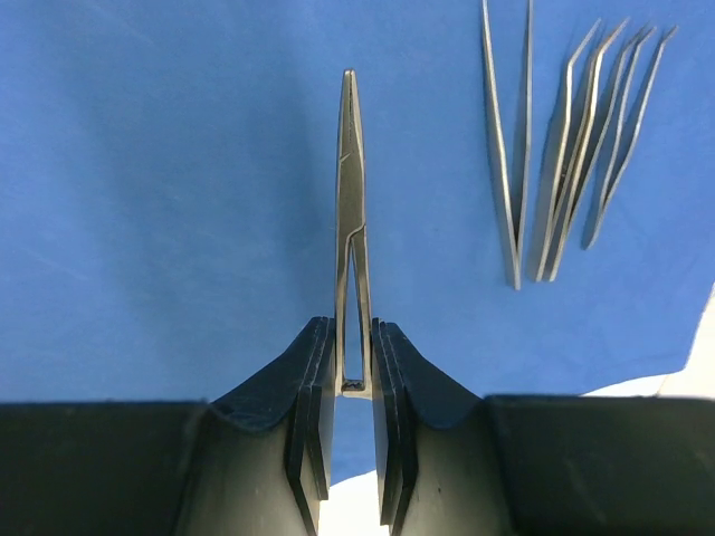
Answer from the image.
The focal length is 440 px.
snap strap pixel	Not in view
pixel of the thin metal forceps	(352, 190)
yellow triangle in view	False
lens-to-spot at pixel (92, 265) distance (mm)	148
